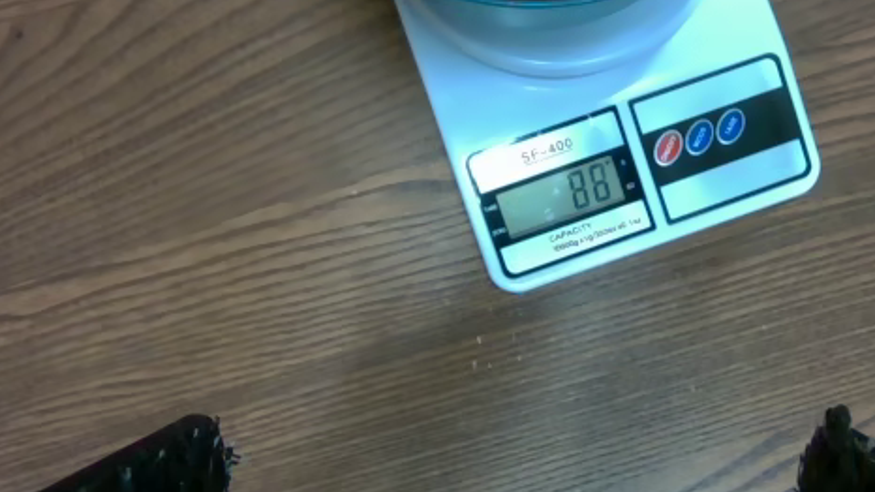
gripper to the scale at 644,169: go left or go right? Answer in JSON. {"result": "right"}
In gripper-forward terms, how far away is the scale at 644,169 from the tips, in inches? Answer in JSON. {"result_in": 6.9}
